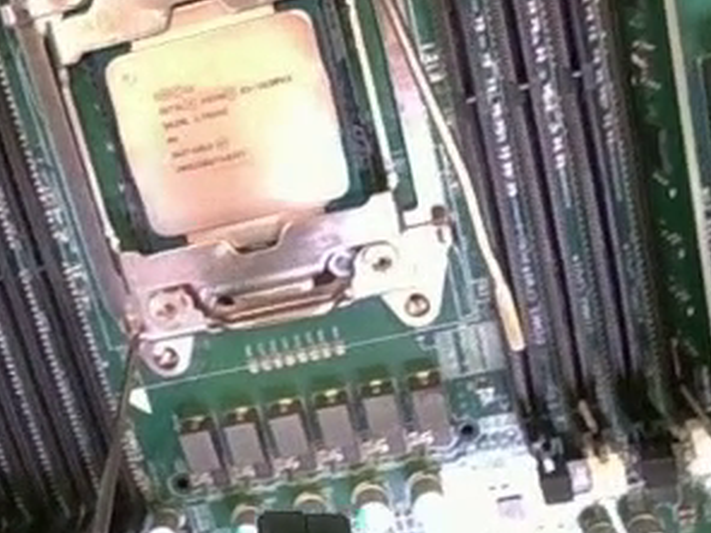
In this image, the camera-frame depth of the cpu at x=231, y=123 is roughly 18 centimeters.
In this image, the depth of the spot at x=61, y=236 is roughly 20 centimeters.
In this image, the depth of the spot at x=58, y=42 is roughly 18 centimeters.
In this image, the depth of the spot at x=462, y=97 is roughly 19 centimeters.
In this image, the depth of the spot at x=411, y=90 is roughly 19 centimeters.
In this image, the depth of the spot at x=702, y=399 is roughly 19 centimeters.
